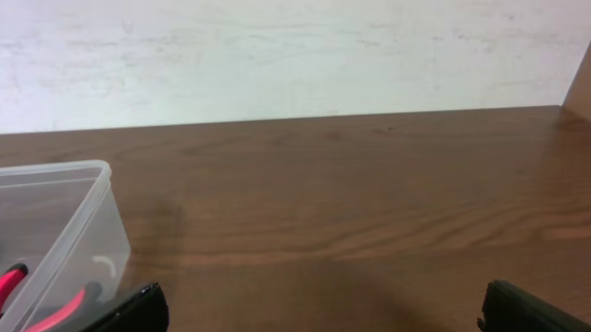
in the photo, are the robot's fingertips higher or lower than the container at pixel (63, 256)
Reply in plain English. The robot's fingertips are lower in the photo.
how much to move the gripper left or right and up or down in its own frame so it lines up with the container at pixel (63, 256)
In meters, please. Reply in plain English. Shift 0.160 m left and 0.056 m down.
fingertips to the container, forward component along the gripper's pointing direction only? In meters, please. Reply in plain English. About 0.099 m, forward only.
